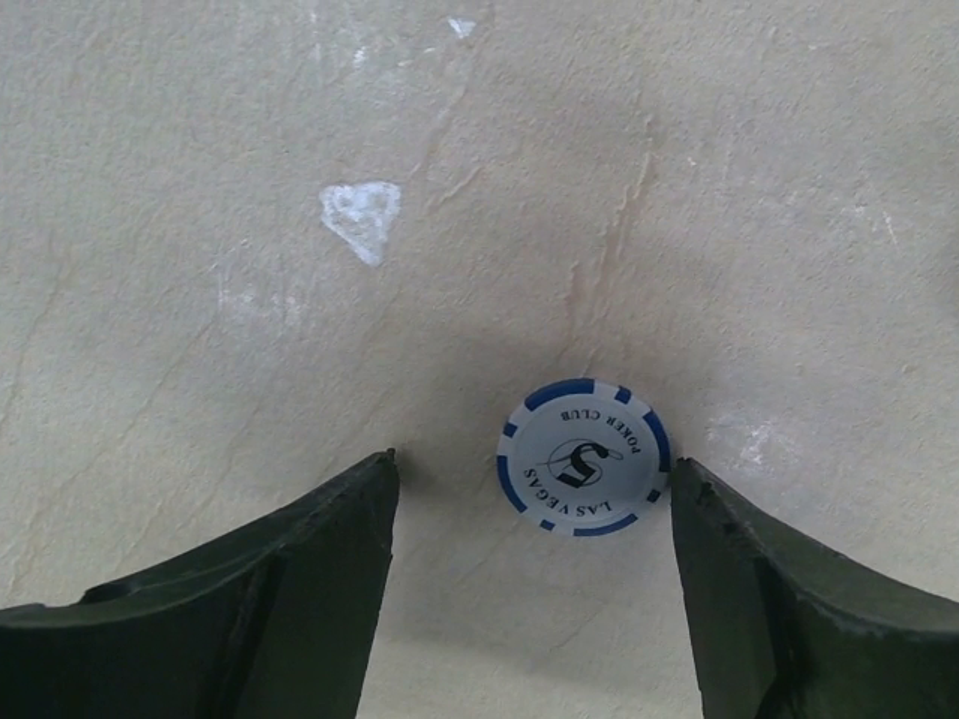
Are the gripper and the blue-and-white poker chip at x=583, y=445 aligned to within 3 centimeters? yep
